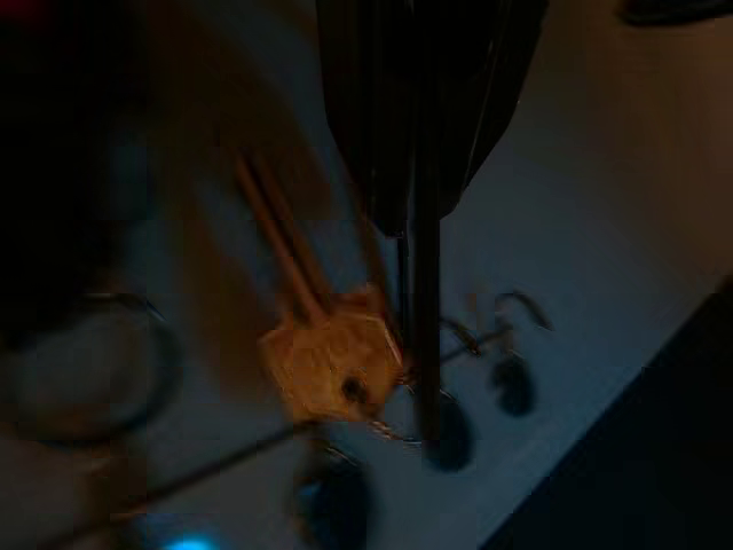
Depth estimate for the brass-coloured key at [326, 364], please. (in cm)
11.6 centimeters.
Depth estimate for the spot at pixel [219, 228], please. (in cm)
10.5 centimeters.
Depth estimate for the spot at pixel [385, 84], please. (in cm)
7.0 centimeters.
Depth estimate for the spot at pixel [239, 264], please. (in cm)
10.7 centimeters.
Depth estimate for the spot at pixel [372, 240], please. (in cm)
13.6 centimeters.
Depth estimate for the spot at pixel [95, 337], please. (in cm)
8.6 centimeters.
